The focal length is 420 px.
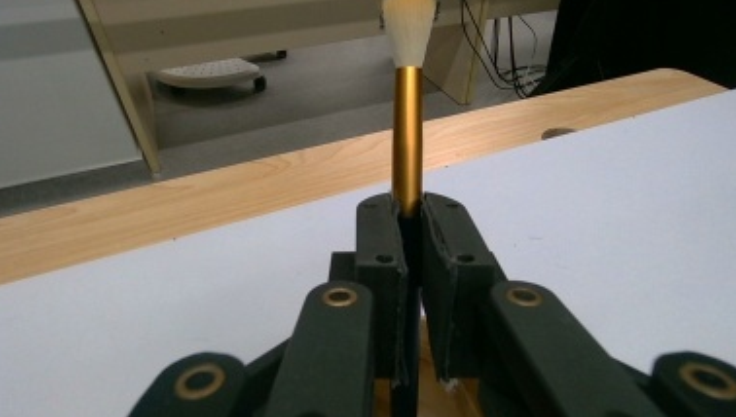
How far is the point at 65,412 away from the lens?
0.19m

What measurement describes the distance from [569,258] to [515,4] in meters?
1.50

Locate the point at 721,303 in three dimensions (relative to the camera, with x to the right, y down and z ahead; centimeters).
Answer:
(19.6, 5.2, 23.4)

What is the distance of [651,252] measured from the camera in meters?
0.26

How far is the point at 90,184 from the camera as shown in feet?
4.13

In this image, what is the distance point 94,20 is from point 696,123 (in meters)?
1.23

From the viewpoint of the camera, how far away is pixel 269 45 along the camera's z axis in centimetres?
125.7

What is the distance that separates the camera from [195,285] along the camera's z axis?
0.794 ft

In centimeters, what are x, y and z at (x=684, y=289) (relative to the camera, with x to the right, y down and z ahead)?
(18.1, 4.6, 24.1)

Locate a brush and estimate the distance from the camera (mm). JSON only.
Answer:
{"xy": [409, 119], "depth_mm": 94}

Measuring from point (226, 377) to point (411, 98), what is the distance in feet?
0.22

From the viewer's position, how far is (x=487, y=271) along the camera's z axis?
7.6cm

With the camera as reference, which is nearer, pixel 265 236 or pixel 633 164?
pixel 265 236

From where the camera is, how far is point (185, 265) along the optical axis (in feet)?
0.83

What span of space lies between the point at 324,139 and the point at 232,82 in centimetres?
48.8

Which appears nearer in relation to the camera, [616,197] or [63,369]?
[63,369]

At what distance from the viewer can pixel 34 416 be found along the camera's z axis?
187 millimetres

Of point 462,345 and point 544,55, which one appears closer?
point 462,345
